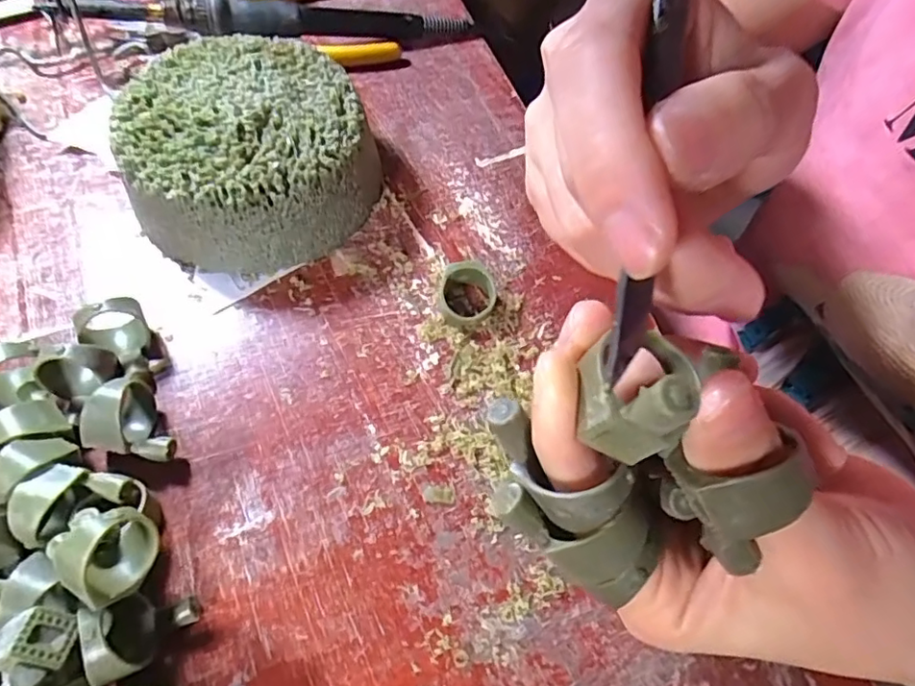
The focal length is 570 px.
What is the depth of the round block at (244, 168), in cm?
25.1
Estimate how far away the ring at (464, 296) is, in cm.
24.1
